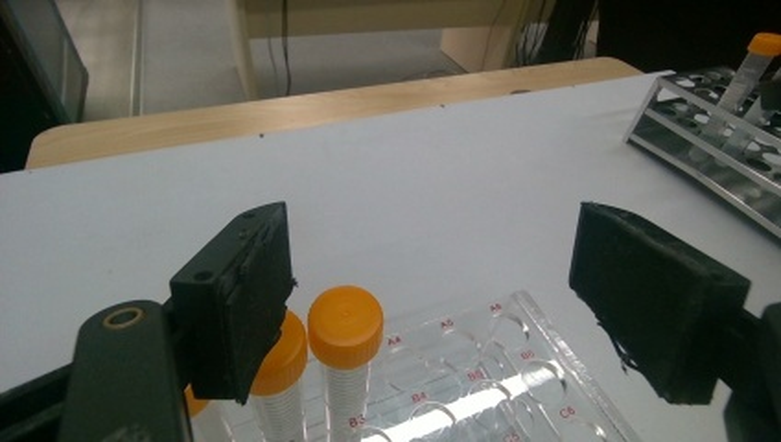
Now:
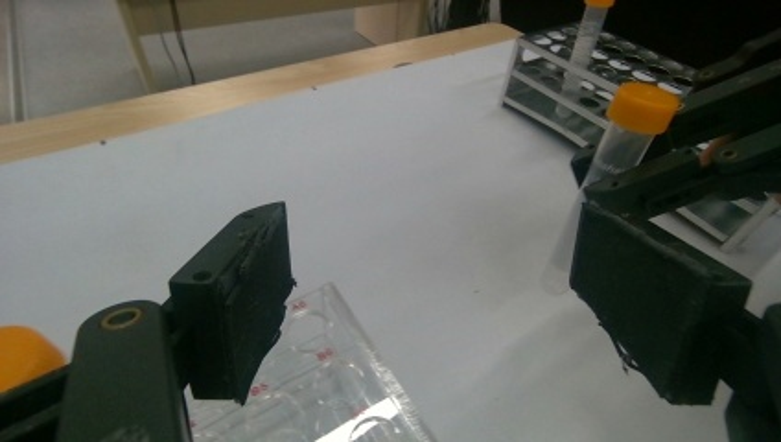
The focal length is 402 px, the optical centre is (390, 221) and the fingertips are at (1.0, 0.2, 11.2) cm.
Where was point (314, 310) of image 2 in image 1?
[508, 313]
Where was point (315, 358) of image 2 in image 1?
[521, 357]
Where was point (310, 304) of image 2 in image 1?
[504, 307]
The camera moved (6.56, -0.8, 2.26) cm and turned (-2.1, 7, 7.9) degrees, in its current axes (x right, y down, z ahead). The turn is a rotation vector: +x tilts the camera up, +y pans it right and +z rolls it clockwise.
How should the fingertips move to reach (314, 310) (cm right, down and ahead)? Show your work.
Same point in image 1: (508, 313)
Lens distortion: small
With the camera's turn undone = (508, 313) rotated by (2.1, -7, -7.9) degrees = (466, 282)
Shift in x = 466 - 314 = 152 px
Pixels from centre = 466 - 390 = 76 px
Depth = (focal length * move right - pixels from centre * move ahead) / shift = (402 * 6.56 - 76 * 2.26) / 152 = (2637.12 - 171.76) / 152 = 2465.36 / 152 = 16.2 cm
Right of the camera = (x - centre x) * depth / focal length = (314 - 390) * 16.2 / 402 = -3.1 cm
Down from the camera = (y - centre y) * depth / focal length = (310 - 221) * 16.2 / 402 = 3.6 cm
From the fingertips = (right, down, depth) - fingertips = (-3.1, 3.6, 16.2) - (1.0, 0.2, 11.2) = (-4.1, 3.4, 5.0) cm
Between the fingers? no
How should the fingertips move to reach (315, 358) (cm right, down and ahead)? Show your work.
Same point in image 1: (521, 357)
Lens distortion: small
With the camera's turn undone = (521, 357) rotated by (2.1, -7, -7.9) degrees = (483, 321)
Shift in x = 483 - 315 = 168 px
Pixels from centre = 483 - 390 = 93 px
Depth = (focal length * move right - pixels from centre * move ahead) / shift = (402 * 6.56 - 93 * 2.26) / 168 = (2637.12 - 210.18) / 168 = 2426.94 / 168 = 14.4 cm
Right of the camera = (x - centre x) * depth / focal length = (315 - 390) * 14.4 / 402 = -2.7 cm
Down from the camera = (y - centre y) * depth / focal length = (358 - 221) * 14.4 / 402 = 4.9 cm
From the fingertips = (right, down, depth) - fingertips = (-2.7, 4.9, 14.4) - (1.0, 0.2, 11.2) = (-3.7, 4.7, 3.2) cm
Between the fingers? no
